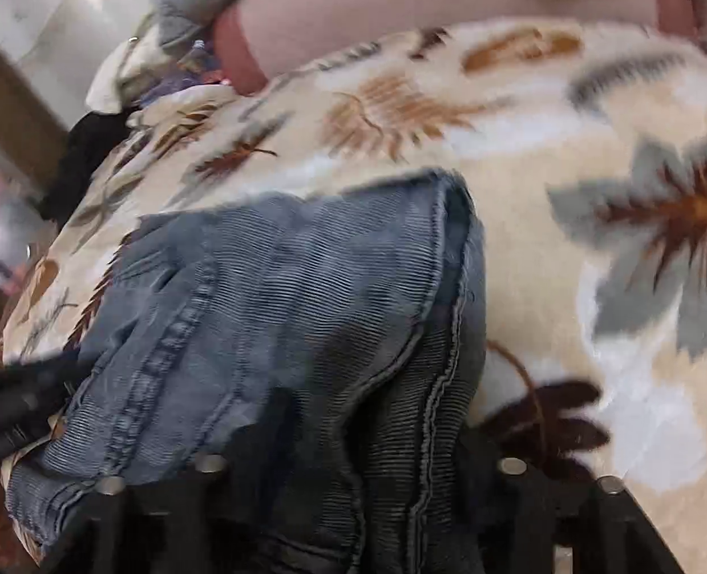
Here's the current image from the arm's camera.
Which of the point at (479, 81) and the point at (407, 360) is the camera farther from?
The point at (479, 81).
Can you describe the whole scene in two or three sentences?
A folded denim garment with visible seams rests on a cream cloth printed with brown, grey and dark red leaves. Black gripper parts reach in from the bottom and left edges. Behind it are a pinkish surface at the top and some blurry fabric items in the upper left corner.
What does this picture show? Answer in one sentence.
A folded piece of blue-grey denim clothing lies on a cream fabric with a leaf pattern, with dark gripper parts at the edge of the view.
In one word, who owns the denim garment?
Unknown
